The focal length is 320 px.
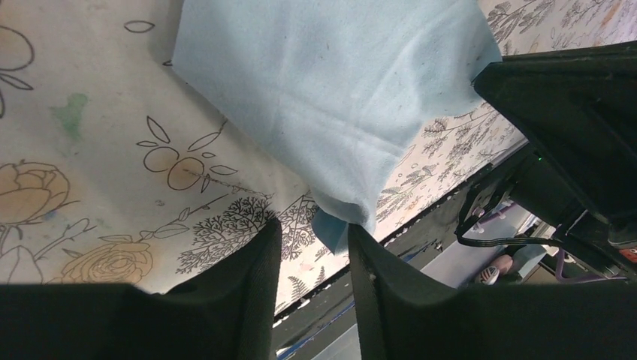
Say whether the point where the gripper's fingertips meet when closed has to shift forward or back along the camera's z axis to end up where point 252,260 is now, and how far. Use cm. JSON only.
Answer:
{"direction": "back", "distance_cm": 5.6}

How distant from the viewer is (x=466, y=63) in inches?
5.43

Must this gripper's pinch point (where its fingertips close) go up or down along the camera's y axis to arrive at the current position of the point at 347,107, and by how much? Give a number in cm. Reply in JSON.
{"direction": "up", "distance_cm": 4.9}

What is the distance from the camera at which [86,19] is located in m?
0.066

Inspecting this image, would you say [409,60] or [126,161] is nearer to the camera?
[126,161]

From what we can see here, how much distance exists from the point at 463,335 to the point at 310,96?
0.090 metres

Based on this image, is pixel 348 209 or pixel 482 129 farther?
pixel 482 129

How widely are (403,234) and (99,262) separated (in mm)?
216

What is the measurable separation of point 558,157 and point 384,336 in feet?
0.391

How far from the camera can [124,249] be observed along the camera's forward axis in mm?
106

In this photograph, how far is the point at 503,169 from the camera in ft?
1.061

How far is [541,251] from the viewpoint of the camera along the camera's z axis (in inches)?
31.04

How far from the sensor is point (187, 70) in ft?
0.273

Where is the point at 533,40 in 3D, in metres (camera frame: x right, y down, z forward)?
(0.139, -0.093, 0.208)

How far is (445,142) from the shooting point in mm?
216

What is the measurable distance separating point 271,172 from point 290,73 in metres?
0.041

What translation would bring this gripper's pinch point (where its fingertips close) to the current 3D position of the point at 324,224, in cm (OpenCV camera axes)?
(0.4, 0.2, 1.0)

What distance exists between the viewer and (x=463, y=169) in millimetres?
269

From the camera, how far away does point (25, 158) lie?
74mm

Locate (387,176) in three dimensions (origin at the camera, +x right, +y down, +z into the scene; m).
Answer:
(0.037, -0.004, 0.176)

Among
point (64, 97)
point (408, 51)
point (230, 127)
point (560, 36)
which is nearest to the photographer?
point (64, 97)

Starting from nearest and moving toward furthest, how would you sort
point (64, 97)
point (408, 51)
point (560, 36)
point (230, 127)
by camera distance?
point (64, 97)
point (230, 127)
point (408, 51)
point (560, 36)

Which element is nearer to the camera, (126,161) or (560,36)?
(126,161)

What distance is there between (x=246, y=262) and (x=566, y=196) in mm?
348

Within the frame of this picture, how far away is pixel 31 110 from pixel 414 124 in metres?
0.146

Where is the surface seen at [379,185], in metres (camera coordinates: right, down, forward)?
(0.032, 0.001, 0.173)

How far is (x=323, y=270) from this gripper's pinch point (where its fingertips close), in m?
0.075
